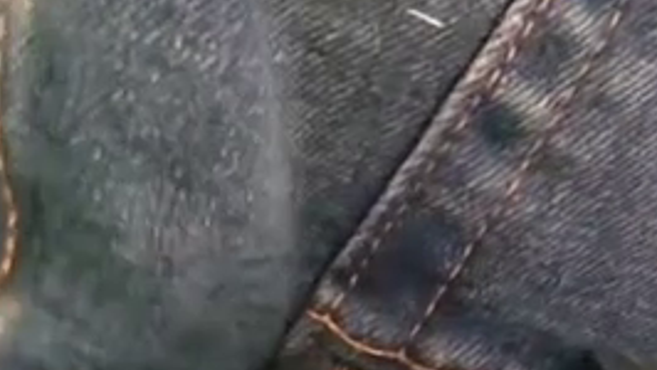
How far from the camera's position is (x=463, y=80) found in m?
0.097

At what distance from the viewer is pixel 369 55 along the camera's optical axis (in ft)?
0.314

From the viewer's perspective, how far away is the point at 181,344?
0.092 m

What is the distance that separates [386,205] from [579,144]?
0.026 metres

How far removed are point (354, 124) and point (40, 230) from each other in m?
0.037

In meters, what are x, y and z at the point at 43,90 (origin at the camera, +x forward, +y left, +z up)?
(0.087, 0.029, 0.010)

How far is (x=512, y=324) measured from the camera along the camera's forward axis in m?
0.102

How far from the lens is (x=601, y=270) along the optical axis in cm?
10.3

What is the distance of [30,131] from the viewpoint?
8.7cm

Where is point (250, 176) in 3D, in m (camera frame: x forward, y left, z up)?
(0.092, 0.009, 0.001)

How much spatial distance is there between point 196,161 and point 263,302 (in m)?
0.019

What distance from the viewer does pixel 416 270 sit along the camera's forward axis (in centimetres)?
9.9

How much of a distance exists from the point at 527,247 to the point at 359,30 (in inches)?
1.34

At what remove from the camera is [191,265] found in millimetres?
90

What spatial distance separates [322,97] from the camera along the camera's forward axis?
9.6 centimetres

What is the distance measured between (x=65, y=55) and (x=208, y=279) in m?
0.028

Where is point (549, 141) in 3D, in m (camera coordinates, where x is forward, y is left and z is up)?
(0.099, -0.028, 0.005)

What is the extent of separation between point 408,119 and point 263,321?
0.098 feet
